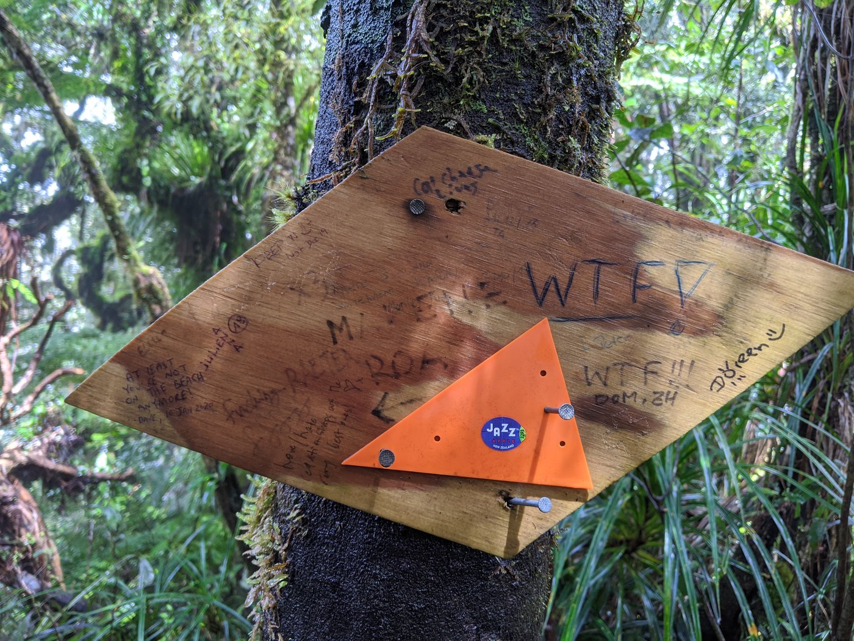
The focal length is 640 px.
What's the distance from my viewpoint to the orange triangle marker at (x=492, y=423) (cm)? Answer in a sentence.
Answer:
From the viewpoint of this photo, the orange triangle marker at (x=492, y=423) is 37.7 cm away.
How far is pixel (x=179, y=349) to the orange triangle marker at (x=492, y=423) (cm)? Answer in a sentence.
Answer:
The straight-line distance between pixel (x=179, y=349) and the orange triangle marker at (x=492, y=423) is 18.8 cm.
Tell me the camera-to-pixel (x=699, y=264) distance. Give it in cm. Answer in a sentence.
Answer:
The camera sees pixel (x=699, y=264) at a depth of 38.0 cm.
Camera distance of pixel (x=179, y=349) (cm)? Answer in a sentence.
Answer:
Measured from the camera, pixel (x=179, y=349) is 36.9 cm away.
